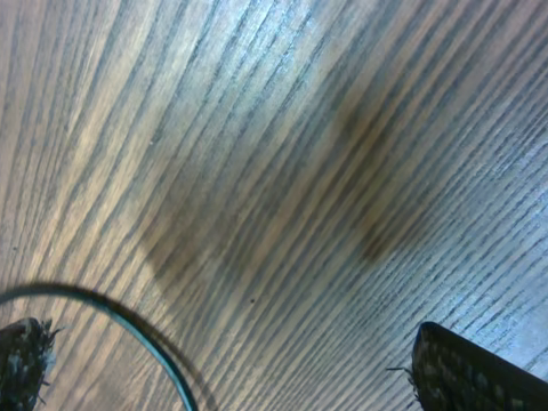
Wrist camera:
**Question:** From the camera's viewpoint, is the surface at (54,348) closer in than the surface at (496,130)?
**Answer:** no

**Question:** Next, the distance between the surface at (115,381) and the surface at (56,277). Answer in a sentence.
**Answer:** A string stretched from the surface at (115,381) to the surface at (56,277) would measure 0.057m.

**Question:** What's the front-to-back distance from the surface at (417,299) to the surface at (56,277), relative to the camera? Answer in a sentence.
**Answer:** The distance from the camera to the surface at (56,277) exceeds that to the surface at (417,299) by 0.026m.

**Question:** How distant is the surface at (417,299) from the surface at (309,147)? Answer in a sentence.
**Answer:** The Euclidean distance from the surface at (309,147) to the surface at (417,299) measures 0.061m.

**Question:** Find the distance between the surface at (115,381) and the camera. Answer in a sentence.
**Answer:** The camera's distance to the surface at (115,381) comes out to 0.166m.

